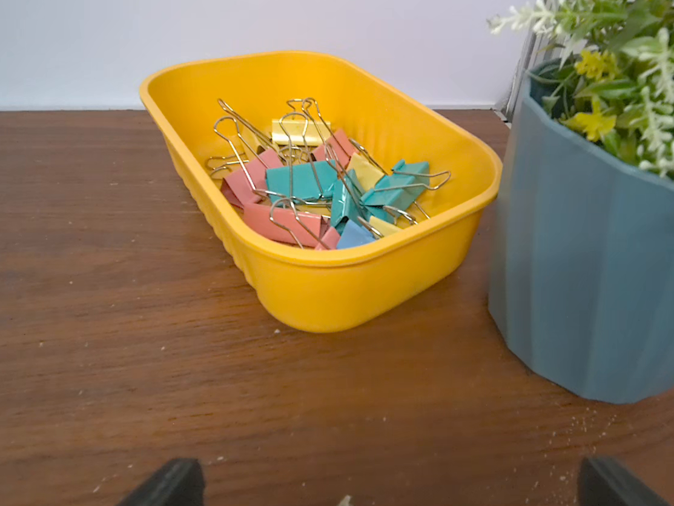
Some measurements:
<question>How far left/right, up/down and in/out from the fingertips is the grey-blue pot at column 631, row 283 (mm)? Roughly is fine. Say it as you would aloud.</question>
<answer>Ninety-eight millimetres right, eight millimetres up and seventy-one millimetres forward</answer>
